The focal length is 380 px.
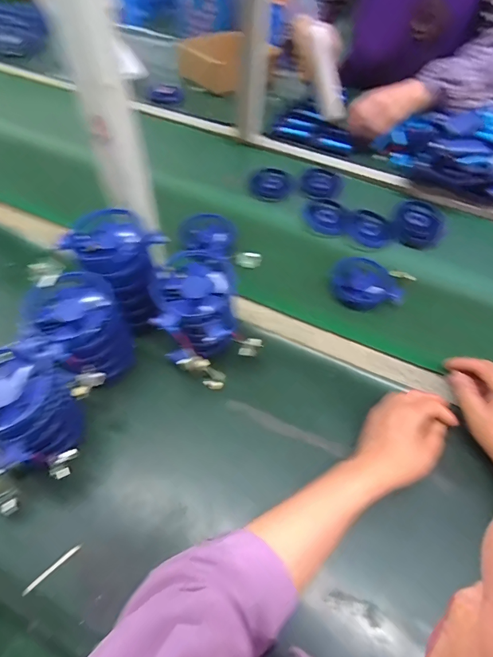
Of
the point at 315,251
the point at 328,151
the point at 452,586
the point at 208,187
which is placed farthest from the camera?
the point at 328,151

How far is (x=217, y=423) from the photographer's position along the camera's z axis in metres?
0.478

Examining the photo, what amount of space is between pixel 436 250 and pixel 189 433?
50.1cm

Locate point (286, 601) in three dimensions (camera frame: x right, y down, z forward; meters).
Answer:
(0.035, 0.236, 0.333)

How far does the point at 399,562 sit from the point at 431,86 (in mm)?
843

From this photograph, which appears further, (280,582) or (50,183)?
(50,183)

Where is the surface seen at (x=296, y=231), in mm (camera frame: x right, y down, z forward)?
(88, -171, 676)

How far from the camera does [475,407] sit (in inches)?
17.70

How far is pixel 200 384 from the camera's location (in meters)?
0.497

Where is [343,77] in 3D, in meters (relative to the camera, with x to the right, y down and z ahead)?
(0.253, -0.659, 1.005)

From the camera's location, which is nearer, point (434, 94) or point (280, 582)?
point (280, 582)

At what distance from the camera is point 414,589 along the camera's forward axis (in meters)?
0.406

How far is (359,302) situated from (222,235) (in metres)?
0.250

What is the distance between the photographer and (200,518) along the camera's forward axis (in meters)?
0.423

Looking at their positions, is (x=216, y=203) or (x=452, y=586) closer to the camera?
(x=452, y=586)

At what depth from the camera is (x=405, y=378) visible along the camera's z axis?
20.10 inches

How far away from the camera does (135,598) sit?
11.73 inches

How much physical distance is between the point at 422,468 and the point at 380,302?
9.72 inches

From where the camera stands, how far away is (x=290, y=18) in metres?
0.844

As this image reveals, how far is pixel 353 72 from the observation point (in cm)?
97.9

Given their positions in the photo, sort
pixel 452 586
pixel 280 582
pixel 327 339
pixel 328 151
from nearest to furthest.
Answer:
pixel 280 582 < pixel 452 586 < pixel 327 339 < pixel 328 151

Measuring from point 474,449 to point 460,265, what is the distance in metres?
0.325

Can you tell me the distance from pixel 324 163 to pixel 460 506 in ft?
2.138
